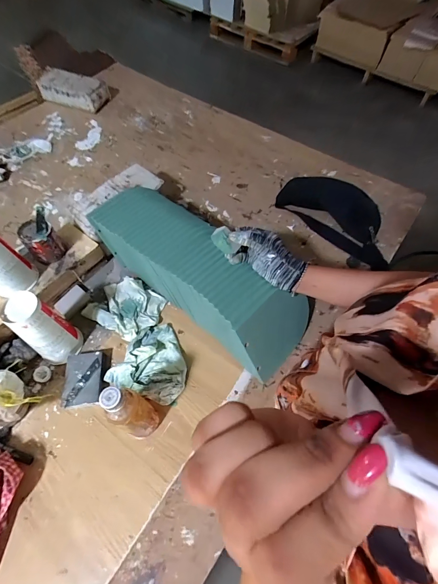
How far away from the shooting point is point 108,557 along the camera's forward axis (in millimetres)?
450

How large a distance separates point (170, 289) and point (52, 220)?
1.537 ft

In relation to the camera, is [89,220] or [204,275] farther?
[89,220]

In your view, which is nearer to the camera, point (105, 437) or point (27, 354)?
point (105, 437)

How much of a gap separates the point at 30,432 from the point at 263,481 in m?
0.62

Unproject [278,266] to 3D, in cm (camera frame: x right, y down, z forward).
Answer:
(9.8, -4.3, 49.4)

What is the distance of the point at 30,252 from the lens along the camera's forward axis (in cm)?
64.1

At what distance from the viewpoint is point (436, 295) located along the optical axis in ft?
0.74

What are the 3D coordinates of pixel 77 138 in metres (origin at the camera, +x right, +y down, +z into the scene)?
(-0.480, -0.523, 1.020)

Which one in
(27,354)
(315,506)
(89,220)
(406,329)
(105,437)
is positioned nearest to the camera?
(315,506)

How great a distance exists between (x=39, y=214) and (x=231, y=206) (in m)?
0.47

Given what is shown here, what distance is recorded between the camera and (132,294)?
0.68 meters

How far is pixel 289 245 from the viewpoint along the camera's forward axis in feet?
2.55

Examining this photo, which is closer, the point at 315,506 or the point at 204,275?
the point at 315,506

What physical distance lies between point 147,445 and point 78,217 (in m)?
0.52

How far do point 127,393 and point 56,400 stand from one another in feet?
0.79

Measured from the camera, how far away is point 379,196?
0.84 metres

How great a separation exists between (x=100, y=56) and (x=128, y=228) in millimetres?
1794

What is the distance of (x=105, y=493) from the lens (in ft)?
1.63

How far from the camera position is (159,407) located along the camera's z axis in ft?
1.83

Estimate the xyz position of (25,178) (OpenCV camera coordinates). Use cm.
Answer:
(-58.7, -34.2, 90.9)

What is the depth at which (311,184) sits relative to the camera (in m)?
0.77

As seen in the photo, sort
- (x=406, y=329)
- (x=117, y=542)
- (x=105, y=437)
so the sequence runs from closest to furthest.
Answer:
(x=406, y=329), (x=117, y=542), (x=105, y=437)
